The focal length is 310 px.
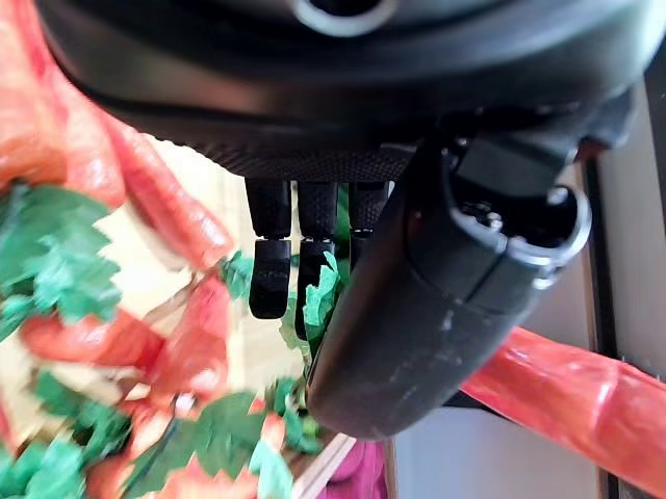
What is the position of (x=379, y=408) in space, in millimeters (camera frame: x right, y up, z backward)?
(8, -36, -78)

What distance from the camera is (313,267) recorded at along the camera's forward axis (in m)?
0.141

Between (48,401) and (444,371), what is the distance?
0.182 metres

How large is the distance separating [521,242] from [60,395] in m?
0.200

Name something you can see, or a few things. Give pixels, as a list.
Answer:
- carrot (583, 390)

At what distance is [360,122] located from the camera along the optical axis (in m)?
0.052

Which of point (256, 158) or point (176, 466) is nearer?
point (256, 158)

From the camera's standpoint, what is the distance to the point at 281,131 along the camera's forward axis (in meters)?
0.055

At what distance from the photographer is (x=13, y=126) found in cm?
12.2

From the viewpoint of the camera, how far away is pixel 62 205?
0.130m

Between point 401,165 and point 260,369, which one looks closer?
point 401,165

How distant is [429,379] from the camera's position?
6.8cm

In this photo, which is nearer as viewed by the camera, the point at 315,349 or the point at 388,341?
the point at 388,341

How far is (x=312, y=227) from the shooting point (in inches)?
5.61

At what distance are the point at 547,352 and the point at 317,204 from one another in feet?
0.330

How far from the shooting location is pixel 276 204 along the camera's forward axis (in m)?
0.131

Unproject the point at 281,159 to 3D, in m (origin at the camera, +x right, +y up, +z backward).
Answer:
(-0.015, 0.023, -0.069)

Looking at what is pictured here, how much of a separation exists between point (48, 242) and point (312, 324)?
10.5 centimetres
